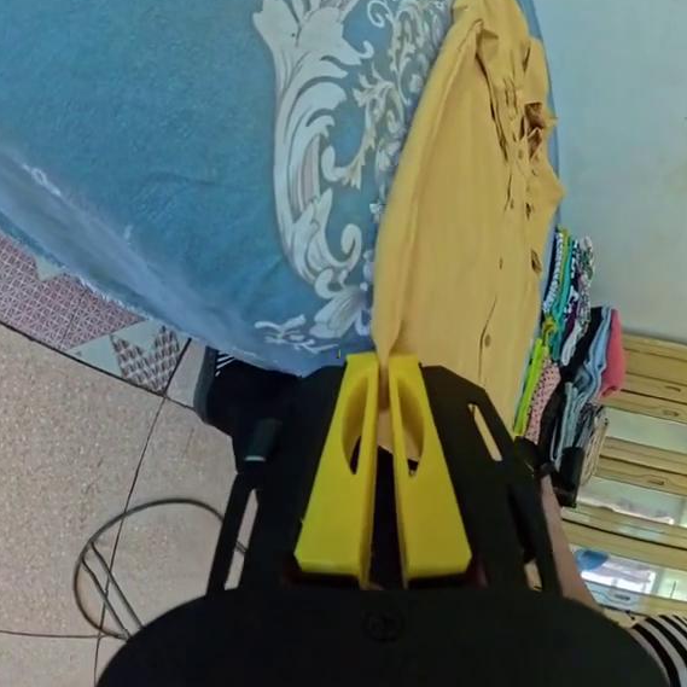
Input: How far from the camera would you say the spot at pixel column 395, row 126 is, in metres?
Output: 0.221 m
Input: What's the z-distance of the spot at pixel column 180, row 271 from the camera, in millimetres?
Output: 162 mm
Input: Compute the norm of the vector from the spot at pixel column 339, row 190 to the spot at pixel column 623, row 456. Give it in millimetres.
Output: 2204 mm
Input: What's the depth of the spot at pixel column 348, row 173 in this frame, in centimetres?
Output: 18.9 cm
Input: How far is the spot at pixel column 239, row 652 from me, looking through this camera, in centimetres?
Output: 4.0 cm
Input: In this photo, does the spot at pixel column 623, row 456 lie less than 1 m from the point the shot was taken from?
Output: no
